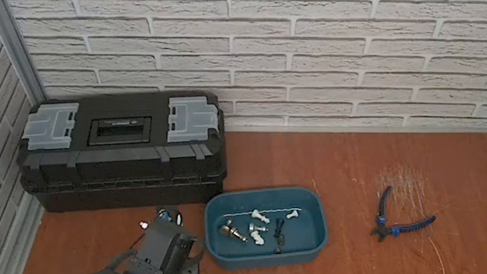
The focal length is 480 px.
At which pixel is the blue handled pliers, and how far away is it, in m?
(382, 230), 1.032 m
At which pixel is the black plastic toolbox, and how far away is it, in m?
(106, 152), 0.941 m
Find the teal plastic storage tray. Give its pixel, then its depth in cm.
(248, 229), 102.4 cm
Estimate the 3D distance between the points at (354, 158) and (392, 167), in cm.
9.1
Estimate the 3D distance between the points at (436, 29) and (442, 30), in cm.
1.3
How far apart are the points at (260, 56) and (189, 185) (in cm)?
34.7
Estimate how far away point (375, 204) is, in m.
1.088
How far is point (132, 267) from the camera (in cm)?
61.8
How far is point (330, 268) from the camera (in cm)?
99.3
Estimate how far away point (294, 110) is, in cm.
123.0
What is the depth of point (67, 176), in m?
0.952
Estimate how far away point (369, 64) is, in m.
1.121
